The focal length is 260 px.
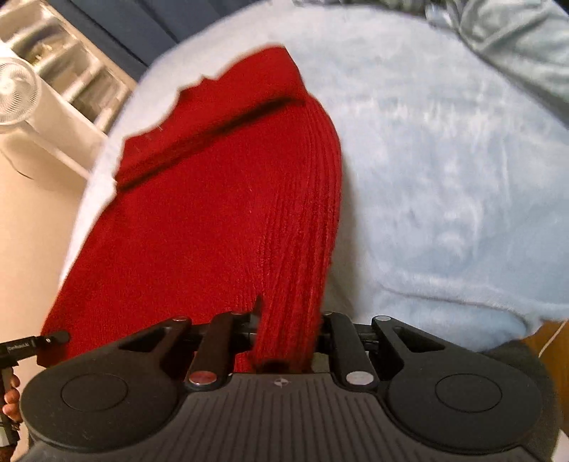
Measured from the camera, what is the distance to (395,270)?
21.4 centimetres

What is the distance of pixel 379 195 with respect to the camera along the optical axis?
25.1cm

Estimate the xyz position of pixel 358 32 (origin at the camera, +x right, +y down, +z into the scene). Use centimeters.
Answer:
(15.9, -43.2, 41.6)

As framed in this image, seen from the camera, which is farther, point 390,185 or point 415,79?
point 415,79

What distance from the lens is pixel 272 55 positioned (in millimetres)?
393

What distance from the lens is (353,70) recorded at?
1.173 feet

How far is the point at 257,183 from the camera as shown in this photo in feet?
1.023

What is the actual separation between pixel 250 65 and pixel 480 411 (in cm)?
51.7

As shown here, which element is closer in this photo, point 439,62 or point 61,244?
point 439,62

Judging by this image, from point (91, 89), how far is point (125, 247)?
1178mm

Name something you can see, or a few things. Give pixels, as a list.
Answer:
- white fan (14,96)

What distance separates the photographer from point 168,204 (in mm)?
377

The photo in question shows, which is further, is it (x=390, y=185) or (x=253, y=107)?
(x=253, y=107)

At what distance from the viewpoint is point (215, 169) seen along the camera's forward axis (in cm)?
36.4

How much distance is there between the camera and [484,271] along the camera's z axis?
177 millimetres

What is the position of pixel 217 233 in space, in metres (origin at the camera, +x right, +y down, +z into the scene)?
(-0.069, -0.006, 0.282)

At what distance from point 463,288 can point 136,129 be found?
32.91 inches

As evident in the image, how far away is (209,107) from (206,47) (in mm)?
665
